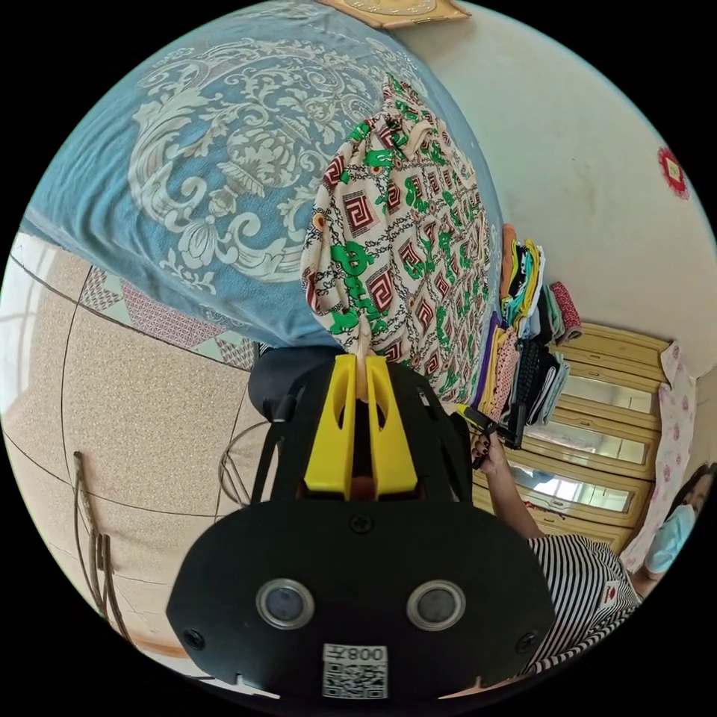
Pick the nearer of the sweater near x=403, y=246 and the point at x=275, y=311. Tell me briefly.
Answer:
It looks like the point at x=275, y=311 is nearer.
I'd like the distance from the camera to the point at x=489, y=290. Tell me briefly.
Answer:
0.644 m.
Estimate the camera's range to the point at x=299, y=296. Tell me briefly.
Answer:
The point at x=299, y=296 sits about 0.174 m away.
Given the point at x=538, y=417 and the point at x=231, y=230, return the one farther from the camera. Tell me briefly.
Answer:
The point at x=538, y=417 lies farther out.
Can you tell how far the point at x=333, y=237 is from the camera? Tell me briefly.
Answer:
0.163 m.
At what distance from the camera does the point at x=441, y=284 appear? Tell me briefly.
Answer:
About 0.337 m.
